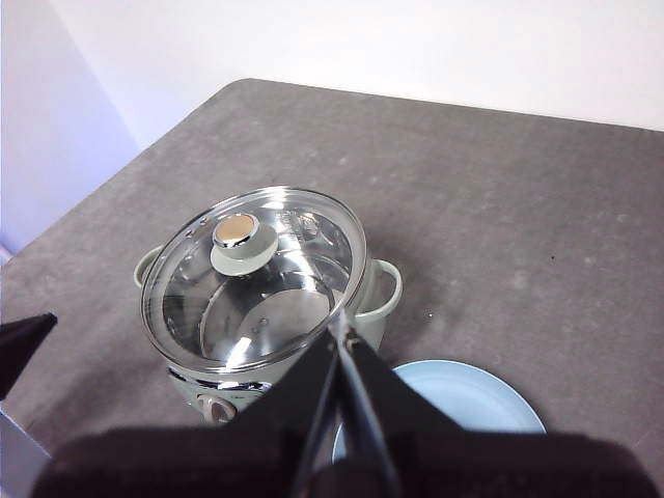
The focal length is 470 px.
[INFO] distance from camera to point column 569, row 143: 70.5 centimetres
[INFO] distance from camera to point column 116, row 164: 162.5 centimetres
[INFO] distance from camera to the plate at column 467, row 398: 47.5 centimetres
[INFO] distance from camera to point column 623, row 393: 45.3 centimetres
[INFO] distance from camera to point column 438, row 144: 77.4 centimetres
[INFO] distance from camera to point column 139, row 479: 5.2 centimetres
